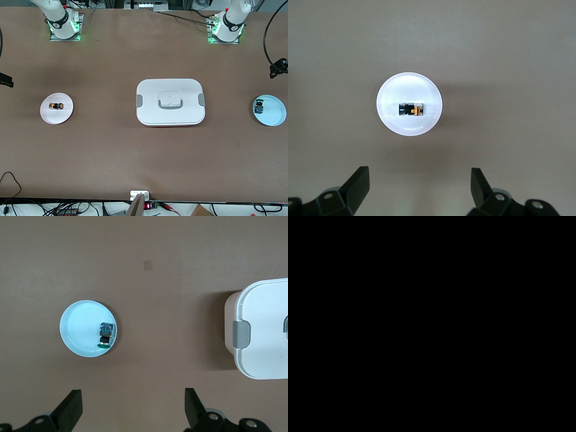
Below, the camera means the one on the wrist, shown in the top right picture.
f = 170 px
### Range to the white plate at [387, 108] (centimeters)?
Approximately 51.3 cm.

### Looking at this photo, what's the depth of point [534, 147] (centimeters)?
Approximately 55.5 cm.

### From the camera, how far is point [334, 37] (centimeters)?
Approximately 46.2 cm.

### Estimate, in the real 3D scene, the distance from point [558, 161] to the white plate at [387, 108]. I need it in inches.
Approximately 22.7 in.

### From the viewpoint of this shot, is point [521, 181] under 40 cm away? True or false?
False.

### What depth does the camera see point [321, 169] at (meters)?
Approximately 0.567 m.

